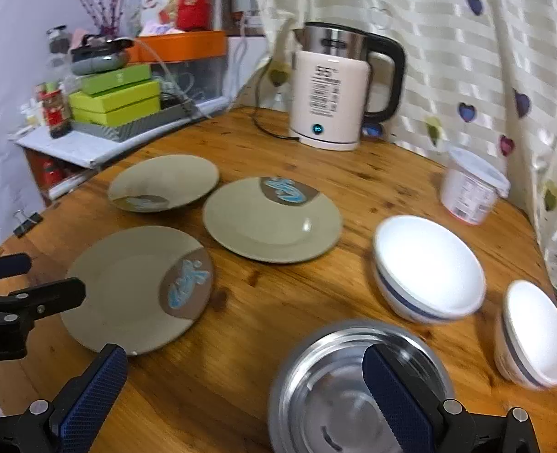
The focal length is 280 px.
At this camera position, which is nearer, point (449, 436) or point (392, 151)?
point (449, 436)

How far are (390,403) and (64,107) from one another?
878 millimetres

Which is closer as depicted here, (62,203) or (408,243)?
(408,243)

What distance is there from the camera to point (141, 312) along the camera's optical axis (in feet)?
0.690

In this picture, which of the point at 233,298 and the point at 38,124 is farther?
the point at 38,124

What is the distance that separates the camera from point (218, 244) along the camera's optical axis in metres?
0.288

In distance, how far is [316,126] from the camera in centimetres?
49.0

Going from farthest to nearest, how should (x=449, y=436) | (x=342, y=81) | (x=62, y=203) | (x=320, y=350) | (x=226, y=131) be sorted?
(x=226, y=131), (x=342, y=81), (x=62, y=203), (x=320, y=350), (x=449, y=436)

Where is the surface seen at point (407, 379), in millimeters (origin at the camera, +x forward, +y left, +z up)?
(76, -44, -48)

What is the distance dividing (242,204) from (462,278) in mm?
249

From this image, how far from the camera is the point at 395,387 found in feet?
0.253

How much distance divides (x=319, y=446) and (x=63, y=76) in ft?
3.509

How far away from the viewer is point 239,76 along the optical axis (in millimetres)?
757

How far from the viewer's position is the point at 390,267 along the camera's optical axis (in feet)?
0.659

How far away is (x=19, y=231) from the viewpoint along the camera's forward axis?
27.8cm

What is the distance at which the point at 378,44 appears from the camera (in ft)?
1.334

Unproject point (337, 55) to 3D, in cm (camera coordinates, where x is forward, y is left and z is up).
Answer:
(41.9, -11.0, 29.9)

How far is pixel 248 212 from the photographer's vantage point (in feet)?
1.050

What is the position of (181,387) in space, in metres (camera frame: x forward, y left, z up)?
(0.169, 0.068, -0.115)

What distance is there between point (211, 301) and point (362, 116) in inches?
17.33

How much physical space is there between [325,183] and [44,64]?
114.6 centimetres

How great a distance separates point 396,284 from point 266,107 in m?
0.683

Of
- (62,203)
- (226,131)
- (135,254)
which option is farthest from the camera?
(226,131)
